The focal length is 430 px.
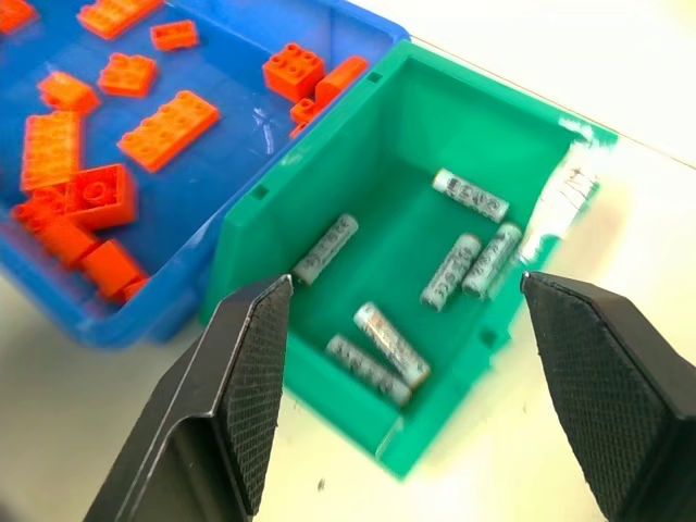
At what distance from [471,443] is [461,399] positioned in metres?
0.064

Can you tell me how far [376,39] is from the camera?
26.0cm

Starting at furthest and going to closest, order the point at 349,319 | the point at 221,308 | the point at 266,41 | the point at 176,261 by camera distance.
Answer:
the point at 266,41, the point at 349,319, the point at 176,261, the point at 221,308

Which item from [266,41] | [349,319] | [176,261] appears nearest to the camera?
[176,261]

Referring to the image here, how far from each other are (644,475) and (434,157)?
0.226m

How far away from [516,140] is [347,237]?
0.347ft

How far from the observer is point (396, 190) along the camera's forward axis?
10.92 inches

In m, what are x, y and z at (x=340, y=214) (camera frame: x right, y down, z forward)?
(-0.001, -0.028, 0.262)

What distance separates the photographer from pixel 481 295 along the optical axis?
0.780 feet

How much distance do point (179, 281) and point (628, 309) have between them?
162 millimetres

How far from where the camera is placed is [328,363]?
18.0 cm

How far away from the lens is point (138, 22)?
35.1 cm

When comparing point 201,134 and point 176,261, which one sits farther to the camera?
point 201,134

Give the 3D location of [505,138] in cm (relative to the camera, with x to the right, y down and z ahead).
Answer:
(8.5, -6.4, 22.4)

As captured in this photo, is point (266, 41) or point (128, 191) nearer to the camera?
point (128, 191)

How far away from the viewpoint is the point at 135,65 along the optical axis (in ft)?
1.037

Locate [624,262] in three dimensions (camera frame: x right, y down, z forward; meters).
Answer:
(0.169, 0.001, 0.255)

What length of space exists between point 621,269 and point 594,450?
0.220 metres

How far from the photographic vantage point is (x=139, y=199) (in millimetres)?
265

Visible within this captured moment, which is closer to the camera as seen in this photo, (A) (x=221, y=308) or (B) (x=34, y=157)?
(A) (x=221, y=308)

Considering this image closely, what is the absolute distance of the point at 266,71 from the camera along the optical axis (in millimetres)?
301

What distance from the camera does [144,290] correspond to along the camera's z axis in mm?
178

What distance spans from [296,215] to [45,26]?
31.1cm
